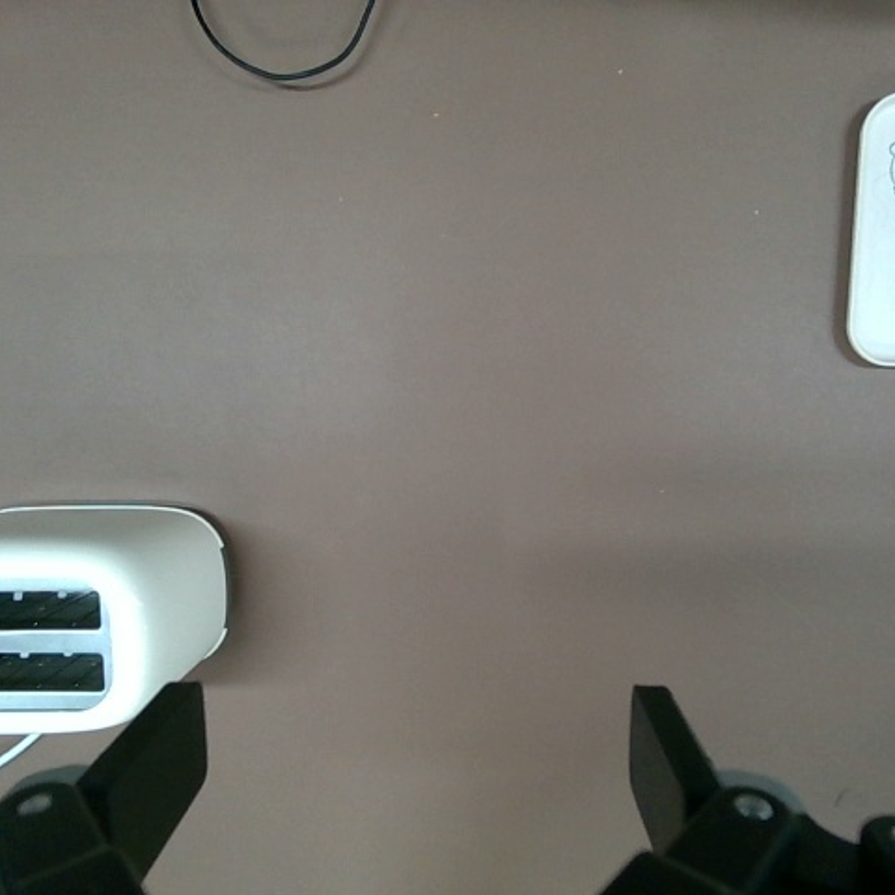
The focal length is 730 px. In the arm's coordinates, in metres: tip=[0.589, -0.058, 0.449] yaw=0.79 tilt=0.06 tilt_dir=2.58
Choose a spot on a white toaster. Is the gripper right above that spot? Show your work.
White toaster: at (28, 616)
Spot straight below the gripper: (458, 511)
Offset right in the image: about -0.299 m
Offset up in the image: about -0.055 m
Image right, in the arm's axes = (cos(yaw), sin(yaw)) = (cos(0.79), sin(0.79)) = (0.704, 0.710)
Image up, in the arm's axes = (-sin(yaw), cos(yaw)) = (-0.710, 0.704)
Move = offset right * image right + offset up * image up = -0.299 * (0.704, 0.710) + (-0.055) * (-0.710, 0.704) = (-0.171, -0.251) m
Goal = tip + move = (0.589, -0.058) + (-0.171, -0.251) = (0.418, -0.309) m
Length of the move = sqrt((-0.171)^2 + (-0.251)^2) = 0.304 m
Lined up (within 0.02 m)? 0.304 >= 0.02, so no
